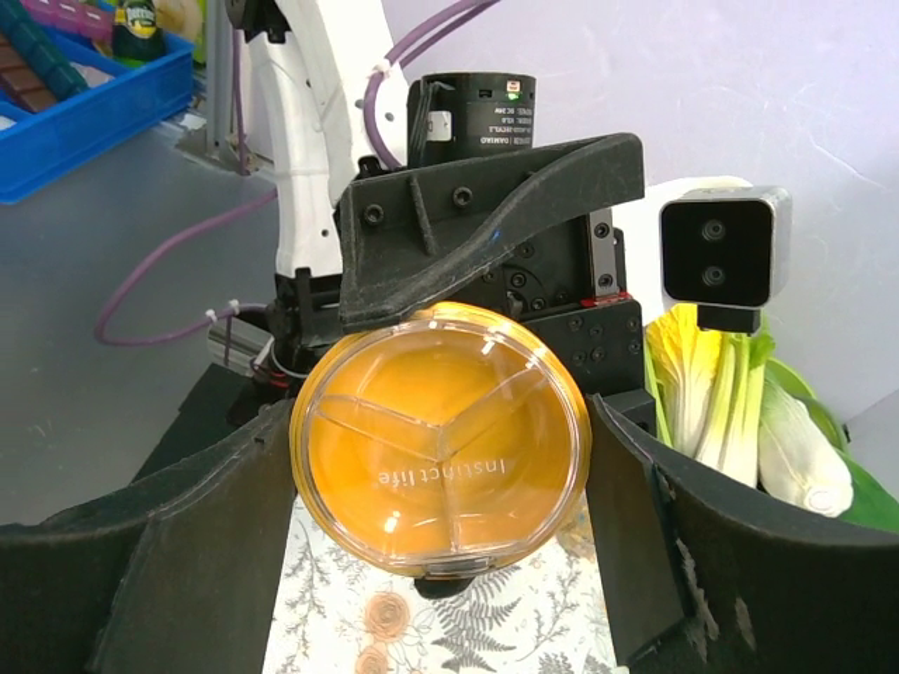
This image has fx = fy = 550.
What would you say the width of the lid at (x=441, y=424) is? around 0.071 meters
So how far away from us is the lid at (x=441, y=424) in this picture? around 0.134 meters
